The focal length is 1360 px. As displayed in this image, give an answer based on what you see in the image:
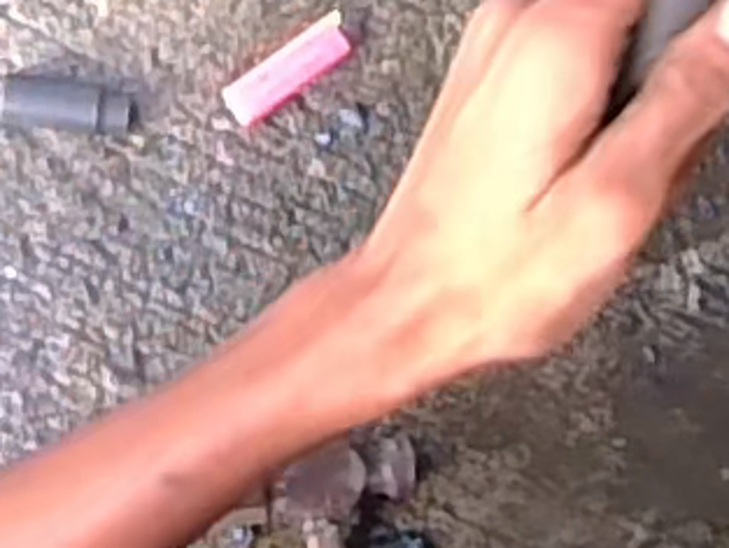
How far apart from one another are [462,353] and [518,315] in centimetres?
1.8

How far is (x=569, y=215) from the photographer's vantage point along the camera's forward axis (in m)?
0.330

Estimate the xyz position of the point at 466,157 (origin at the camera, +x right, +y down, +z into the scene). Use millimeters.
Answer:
(26, -29, 346)

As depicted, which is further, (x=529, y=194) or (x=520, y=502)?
(x=520, y=502)

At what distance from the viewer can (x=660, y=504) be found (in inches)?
28.77

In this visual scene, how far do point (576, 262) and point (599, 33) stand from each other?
54 mm

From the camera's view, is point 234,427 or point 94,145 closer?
point 234,427

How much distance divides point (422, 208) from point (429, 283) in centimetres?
2.0

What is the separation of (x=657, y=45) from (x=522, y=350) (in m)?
0.081

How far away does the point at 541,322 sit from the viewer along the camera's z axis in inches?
13.52

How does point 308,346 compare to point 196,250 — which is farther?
point 196,250

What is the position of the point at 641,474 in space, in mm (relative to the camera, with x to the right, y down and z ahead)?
(148, 107, 730)

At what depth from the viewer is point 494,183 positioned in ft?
1.106

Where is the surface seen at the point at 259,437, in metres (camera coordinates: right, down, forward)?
(-0.028, 0.044, 0.362)

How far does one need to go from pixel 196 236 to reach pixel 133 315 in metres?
0.053

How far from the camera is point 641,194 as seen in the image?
327 mm

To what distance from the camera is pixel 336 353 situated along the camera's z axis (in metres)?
0.359

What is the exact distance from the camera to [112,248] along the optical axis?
70.0 cm

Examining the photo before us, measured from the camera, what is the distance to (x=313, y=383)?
36.0cm

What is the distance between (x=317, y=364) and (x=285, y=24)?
0.384 metres

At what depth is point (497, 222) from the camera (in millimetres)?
338
